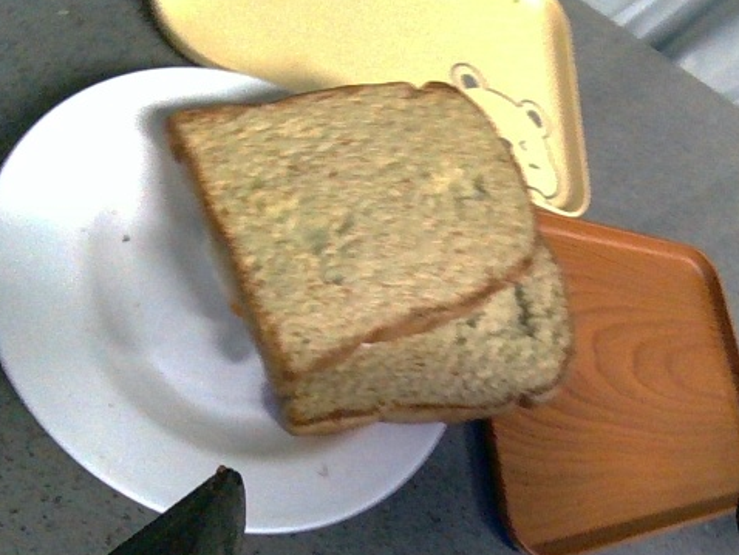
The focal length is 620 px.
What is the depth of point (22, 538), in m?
0.203
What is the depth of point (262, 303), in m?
0.220
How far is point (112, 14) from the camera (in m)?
0.275
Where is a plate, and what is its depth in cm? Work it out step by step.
Position in the image: (95, 322)
Edges: (74, 94), (289, 532)
Span in the image = √((289 - 74)² + (532 - 94)²) = 488 px
Actual span ≈ 17.9 cm
Distance = focal length × actual span / span in the image = 620 × 17.9 / 488 = 22.7 cm
